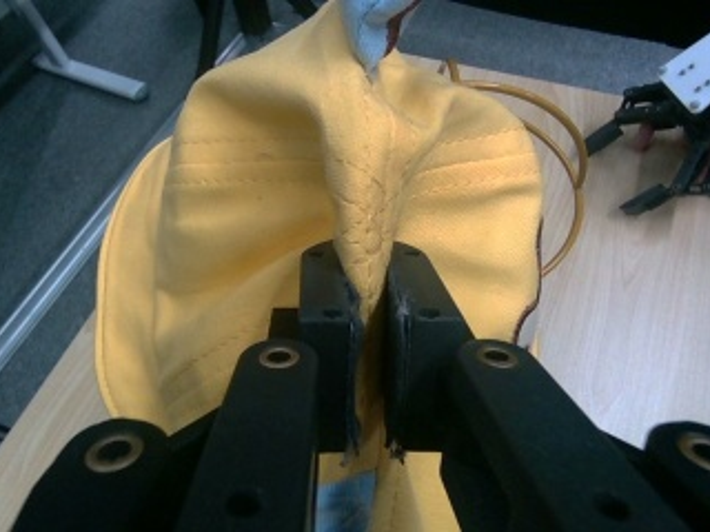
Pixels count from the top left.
- Which is closer: the point at (595, 151), the point at (309, 326)?
= point at (309, 326)
- In this picture, how far from the camera is the point at (657, 138) (inches)? Roughly is fine. Leave out the unit.
= 21
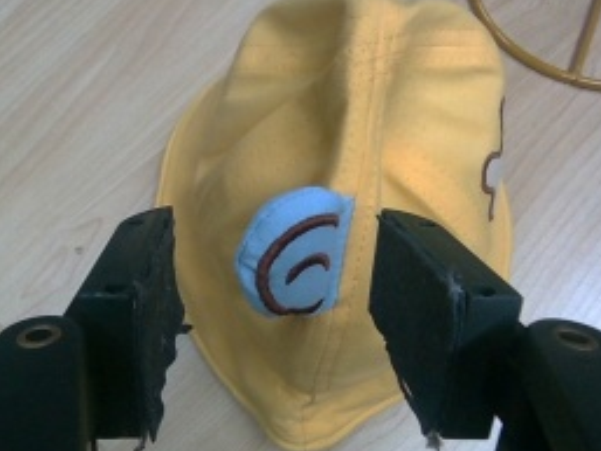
- Which is closer: the point at (375, 153), the point at (108, 153)?
= point at (375, 153)
- In this picture, how far from the camera is the point at (277, 304) (inches)? Roughly is fine. Leave out the unit.
= 6
